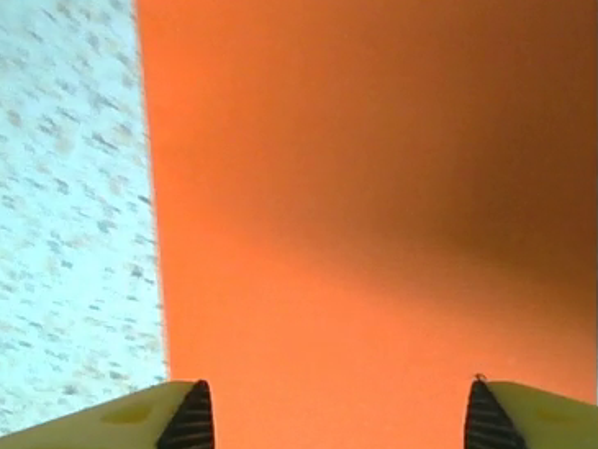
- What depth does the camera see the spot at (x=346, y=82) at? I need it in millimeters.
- 124 mm
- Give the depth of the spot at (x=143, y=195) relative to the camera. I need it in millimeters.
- 159 mm
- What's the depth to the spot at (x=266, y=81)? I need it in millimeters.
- 133 mm
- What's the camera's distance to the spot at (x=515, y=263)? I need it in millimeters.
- 114 mm
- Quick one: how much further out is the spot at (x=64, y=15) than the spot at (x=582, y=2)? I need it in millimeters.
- 62 mm
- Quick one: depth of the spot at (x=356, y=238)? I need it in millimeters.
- 130 mm
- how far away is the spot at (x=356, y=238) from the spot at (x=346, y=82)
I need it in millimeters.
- 31 mm
